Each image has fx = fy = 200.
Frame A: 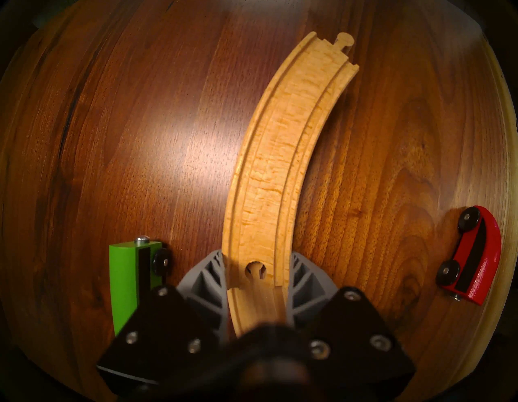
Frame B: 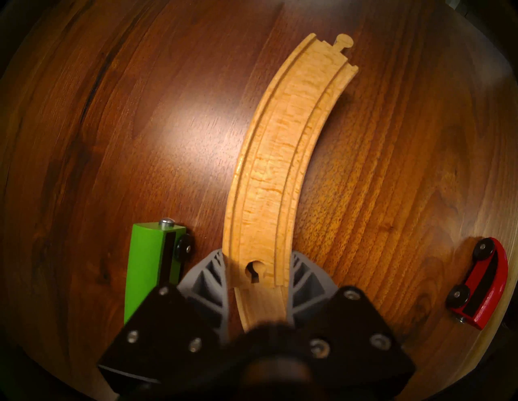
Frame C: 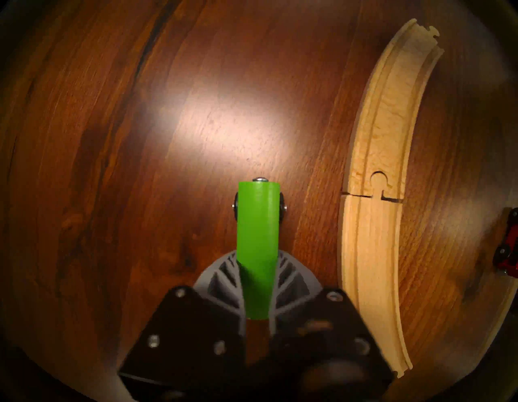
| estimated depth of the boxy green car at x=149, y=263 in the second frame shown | 11 cm |
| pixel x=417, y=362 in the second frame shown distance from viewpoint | 12 cm |
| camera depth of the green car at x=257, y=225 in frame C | 10 cm |
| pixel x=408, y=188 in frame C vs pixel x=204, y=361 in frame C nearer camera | pixel x=204, y=361 in frame C |
